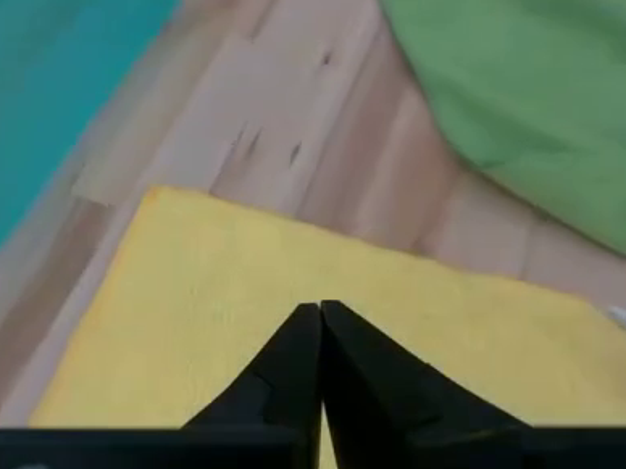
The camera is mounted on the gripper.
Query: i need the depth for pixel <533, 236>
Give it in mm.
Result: 290 mm
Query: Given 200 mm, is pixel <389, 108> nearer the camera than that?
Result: no
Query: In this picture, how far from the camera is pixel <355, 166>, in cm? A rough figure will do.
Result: 31 cm
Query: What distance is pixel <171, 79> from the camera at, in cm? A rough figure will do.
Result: 34 cm
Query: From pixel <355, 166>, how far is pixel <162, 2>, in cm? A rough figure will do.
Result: 18 cm
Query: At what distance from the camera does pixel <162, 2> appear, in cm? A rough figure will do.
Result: 35 cm
